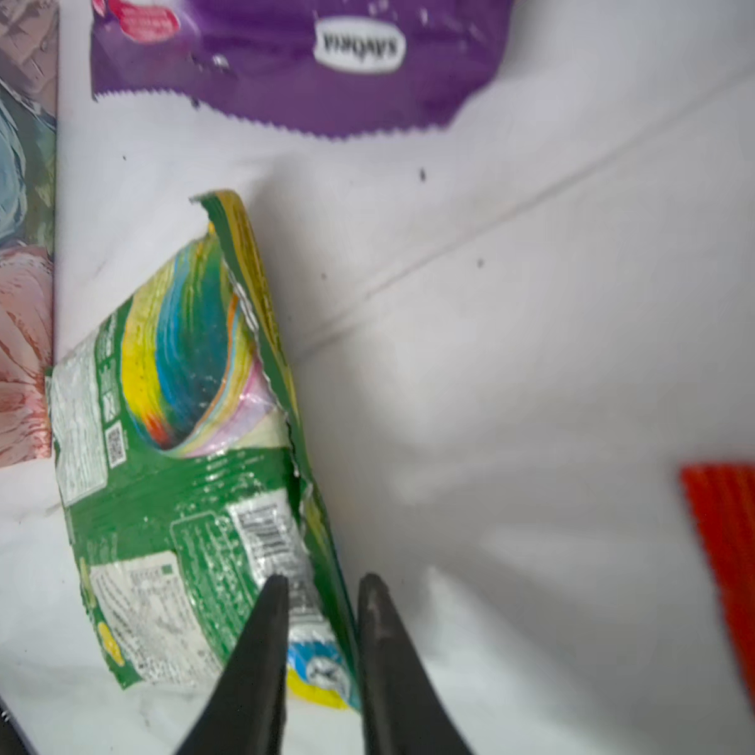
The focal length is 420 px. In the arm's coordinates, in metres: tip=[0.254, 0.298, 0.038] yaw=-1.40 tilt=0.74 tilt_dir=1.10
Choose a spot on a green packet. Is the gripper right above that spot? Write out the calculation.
Green packet: at (181, 462)
Going straight down, the gripper lands at: (340, 575)
Error right in the picture: about -0.049 m
Error up in the picture: about 0.020 m
Picture right, in the arm's axes = (cos(yaw), sin(yaw)) = (cos(-1.40), sin(-1.40)) = (0.170, -0.985)
Picture up, in the arm's axes = (-sin(yaw), cos(yaw)) = (0.985, 0.170)
Move = error right * picture right + error up * picture up = -0.049 * (0.170, -0.985) + 0.020 * (0.985, 0.170) = (0.011, 0.052) m
Target = tip + move = (0.254, 0.298) + (0.011, 0.052) = (0.265, 0.350) m
Distance to move = sqrt(0.011^2 + 0.052^2) = 0.053 m
Lined up (within 0.02 m)? 0.053 >= 0.02, so no
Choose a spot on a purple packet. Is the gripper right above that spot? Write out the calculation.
Purple packet: at (319, 67)
Going straight down, the gripper lands at: (340, 575)
Error right in the picture: about -0.001 m
Error up in the picture: about 0.111 m
Picture right, in the arm's axes = (cos(yaw), sin(yaw)) = (cos(-1.40), sin(-1.40)) = (0.170, -0.985)
Picture up, in the arm's axes = (-sin(yaw), cos(yaw)) = (0.985, 0.170)
Move = error right * picture right + error up * picture up = -0.001 * (0.170, -0.985) + 0.111 * (0.985, 0.170) = (0.109, 0.020) m
Target = tip + move = (0.254, 0.298) + (0.109, 0.020) = (0.363, 0.318) m
Distance to move = sqrt(0.109^2 + 0.020^2) = 0.111 m
Lined up (within 0.02 m)? 0.111 >= 0.02, so no
